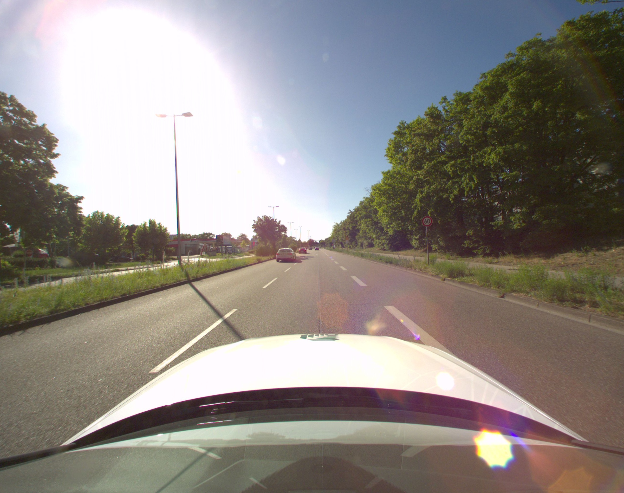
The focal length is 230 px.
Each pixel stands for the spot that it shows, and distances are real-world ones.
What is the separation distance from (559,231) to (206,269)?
20.0 meters

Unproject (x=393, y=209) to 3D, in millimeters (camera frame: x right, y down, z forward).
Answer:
(7103, -3253, 21340)

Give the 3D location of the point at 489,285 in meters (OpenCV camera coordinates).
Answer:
(5.44, 1.24, 7.32)

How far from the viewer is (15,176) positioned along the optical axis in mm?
19288

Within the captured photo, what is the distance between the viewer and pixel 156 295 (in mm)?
7859

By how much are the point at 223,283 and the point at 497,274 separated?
10.6 meters

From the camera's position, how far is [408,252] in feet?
86.2

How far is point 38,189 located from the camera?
20488mm

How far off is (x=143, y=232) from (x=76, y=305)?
156 ft

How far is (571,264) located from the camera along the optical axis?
931cm

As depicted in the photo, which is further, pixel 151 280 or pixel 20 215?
pixel 20 215

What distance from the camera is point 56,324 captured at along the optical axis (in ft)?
16.1

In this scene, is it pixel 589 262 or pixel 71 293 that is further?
pixel 589 262

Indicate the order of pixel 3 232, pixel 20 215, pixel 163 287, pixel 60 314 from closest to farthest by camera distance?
1. pixel 60 314
2. pixel 163 287
3. pixel 20 215
4. pixel 3 232

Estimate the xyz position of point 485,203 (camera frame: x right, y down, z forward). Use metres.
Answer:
(10.12, -2.48, 13.98)

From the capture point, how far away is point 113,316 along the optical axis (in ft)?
18.1

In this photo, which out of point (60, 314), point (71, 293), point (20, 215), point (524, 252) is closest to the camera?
point (60, 314)

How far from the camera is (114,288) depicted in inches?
293

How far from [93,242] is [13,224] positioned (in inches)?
595

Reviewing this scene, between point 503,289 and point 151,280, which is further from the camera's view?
point 151,280

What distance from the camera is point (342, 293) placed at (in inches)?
293

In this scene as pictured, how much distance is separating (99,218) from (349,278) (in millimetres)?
42987

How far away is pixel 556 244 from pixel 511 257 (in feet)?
6.93
